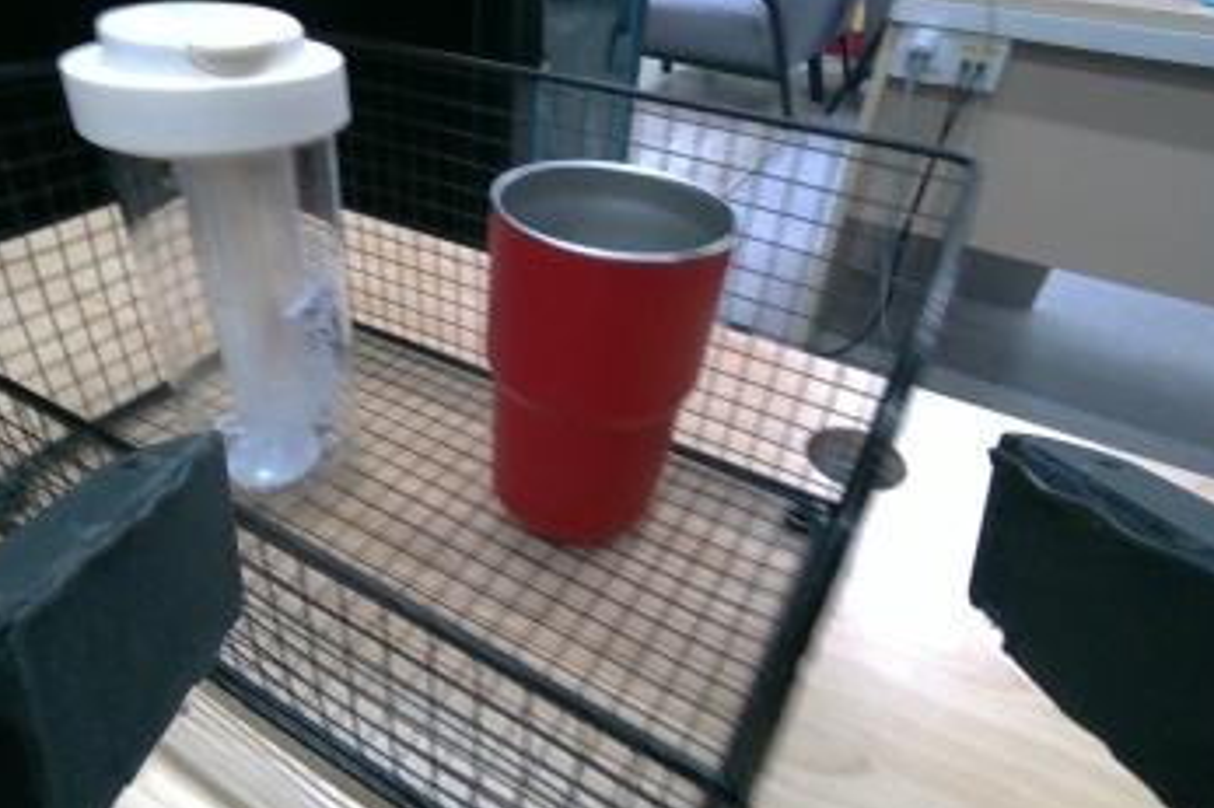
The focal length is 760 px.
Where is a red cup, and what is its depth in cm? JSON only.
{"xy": [641, 278], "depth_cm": 22.7}
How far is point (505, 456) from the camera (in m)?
0.30
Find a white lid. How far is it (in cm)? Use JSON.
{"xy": [204, 78], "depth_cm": 21.7}
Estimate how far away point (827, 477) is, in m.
0.36
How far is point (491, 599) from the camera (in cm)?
29.1
